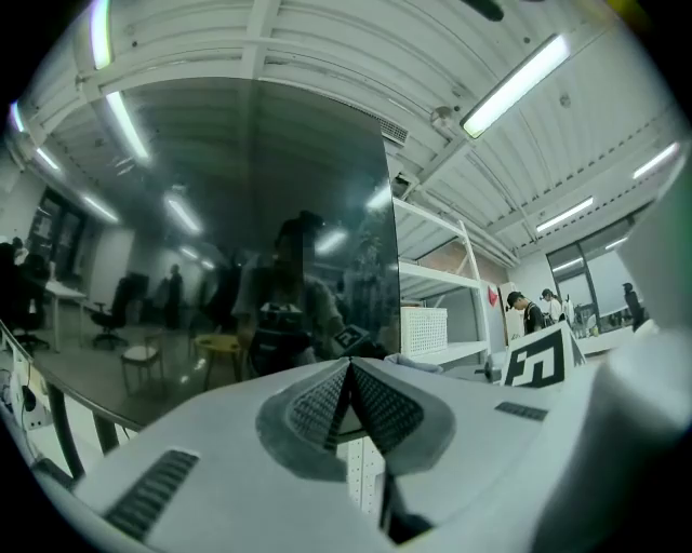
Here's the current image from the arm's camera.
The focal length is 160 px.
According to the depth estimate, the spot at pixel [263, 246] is 6 in from the camera.
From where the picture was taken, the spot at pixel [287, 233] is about 7 in away.
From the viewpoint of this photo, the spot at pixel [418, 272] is 31 in away.
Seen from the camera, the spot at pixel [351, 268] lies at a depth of 8 in.
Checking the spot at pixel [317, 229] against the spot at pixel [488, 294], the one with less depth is the spot at pixel [317, 229].
